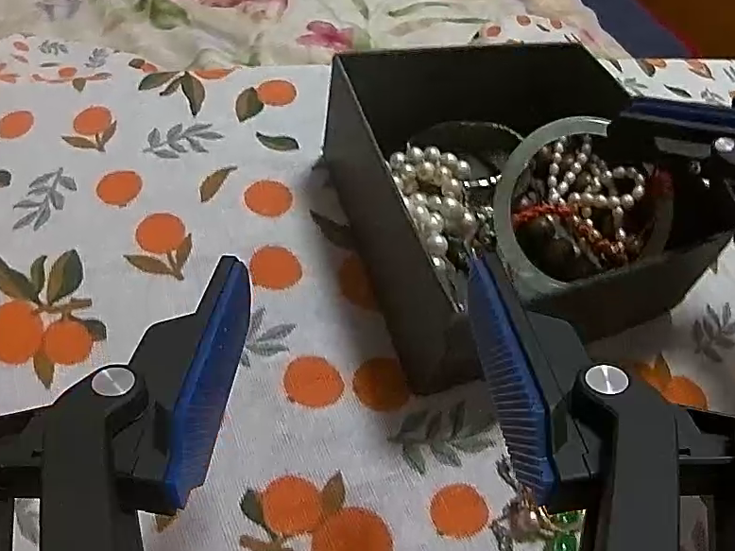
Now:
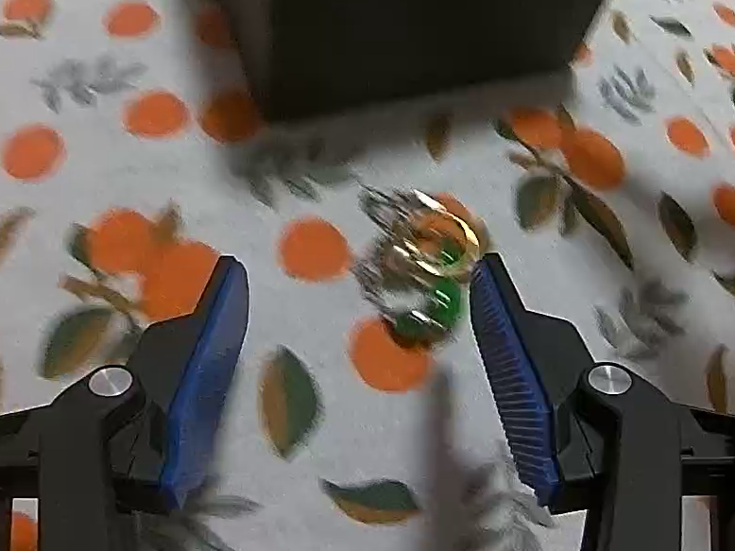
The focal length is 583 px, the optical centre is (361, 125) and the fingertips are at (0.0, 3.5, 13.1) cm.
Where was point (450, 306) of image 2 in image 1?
out of view
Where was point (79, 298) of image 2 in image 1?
out of view
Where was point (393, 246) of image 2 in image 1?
[522, 504]
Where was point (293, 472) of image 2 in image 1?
out of view
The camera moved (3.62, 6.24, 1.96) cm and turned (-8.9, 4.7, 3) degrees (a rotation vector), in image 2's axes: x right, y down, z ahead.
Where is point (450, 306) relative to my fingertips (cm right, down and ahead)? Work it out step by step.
In image 1: out of view, so can't triangulate
Depth by eye ≈ 14.8 cm
Right of the camera ≈ 2.4 cm
Down from the camera ≈ 4.8 cm
From the fingertips = (right, down, depth) - fingertips = (2.4, 4.8, 14.8) - (0.0, 3.5, 13.1) = (2.4, 1.3, 1.7) cm
Between the fingers? maybe
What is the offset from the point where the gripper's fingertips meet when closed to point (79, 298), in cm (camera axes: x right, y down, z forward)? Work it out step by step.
In image 1: out of view, so can't triangulate
Depth by eye ≈ 13.3 cm
Right of the camera ≈ -7.3 cm
Down from the camera ≈ 4.5 cm
From the fingertips = (right, down, depth) - fingertips = (-7.3, 4.5, 13.3) - (0.0, 3.5, 13.1) = (-7.3, 1.0, 0.2) cm
Between the fingers? no
